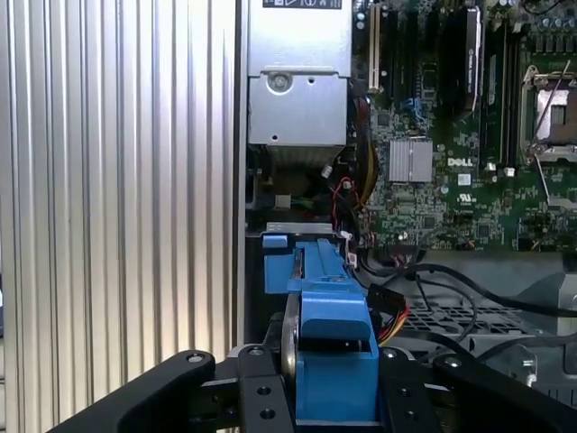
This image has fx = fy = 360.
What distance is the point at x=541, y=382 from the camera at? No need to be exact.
approx. 300 mm
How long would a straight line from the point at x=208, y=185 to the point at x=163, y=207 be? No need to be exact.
approx. 55 mm
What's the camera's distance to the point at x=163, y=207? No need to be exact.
approx. 394 mm
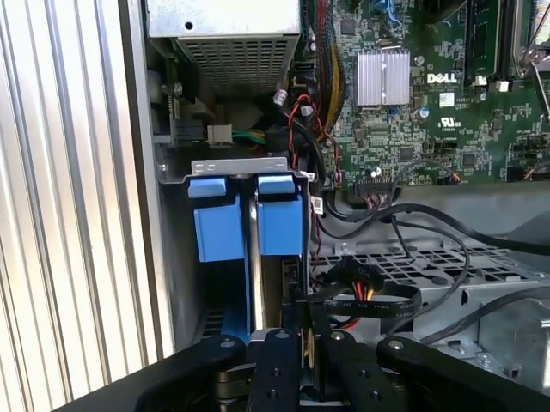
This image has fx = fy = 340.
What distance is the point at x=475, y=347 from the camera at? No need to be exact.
approx. 240 mm
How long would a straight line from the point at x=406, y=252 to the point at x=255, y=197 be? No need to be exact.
approx. 197 mm
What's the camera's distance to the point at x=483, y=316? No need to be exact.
approx. 235 mm
